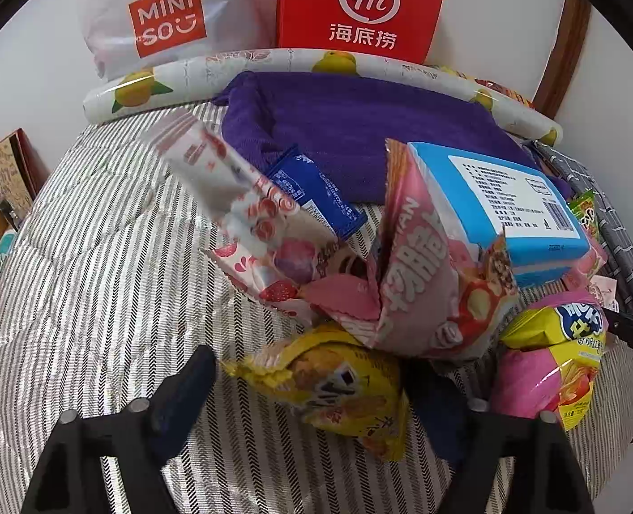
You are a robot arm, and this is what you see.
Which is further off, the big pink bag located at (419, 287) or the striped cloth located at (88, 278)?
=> The striped cloth.
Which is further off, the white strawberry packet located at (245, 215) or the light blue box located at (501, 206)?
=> The light blue box.
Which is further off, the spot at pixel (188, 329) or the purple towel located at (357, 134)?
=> The purple towel located at (357, 134).
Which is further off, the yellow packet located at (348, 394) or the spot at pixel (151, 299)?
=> The spot at pixel (151, 299).
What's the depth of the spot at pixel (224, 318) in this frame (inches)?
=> About 5.3 in.
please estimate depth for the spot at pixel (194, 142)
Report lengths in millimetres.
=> About 69 mm.
